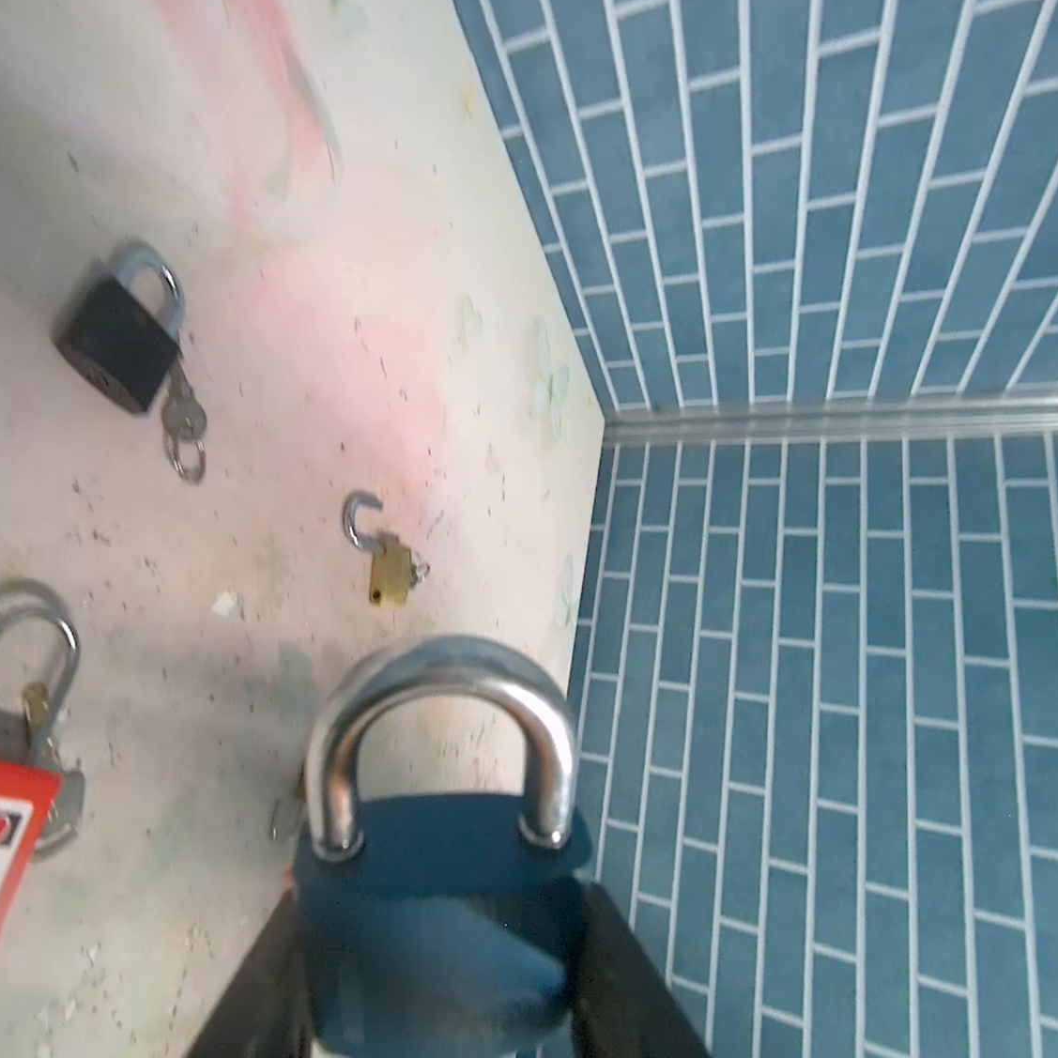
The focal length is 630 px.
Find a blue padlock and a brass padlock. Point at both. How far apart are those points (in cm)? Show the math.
Blue padlock: pixel (439, 887), depth: about 7.5 cm
Brass padlock: pixel (396, 571), depth: about 37.2 cm
Gap across the image: about 3.4 cm
Depth gap = 37.2 - 7.5 = 29.7 cm
Total distance = sqrt(gap across the image^2 + depth gap^2) = sqrt(3.4^2 + 29.7^2) = 29.9 cm
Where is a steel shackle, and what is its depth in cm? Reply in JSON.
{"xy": [446, 665], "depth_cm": 6.9}
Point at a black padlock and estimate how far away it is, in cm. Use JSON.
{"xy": [115, 340], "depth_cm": 20.7}
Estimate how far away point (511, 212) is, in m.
0.521
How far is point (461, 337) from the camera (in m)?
0.452
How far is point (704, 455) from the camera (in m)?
0.823
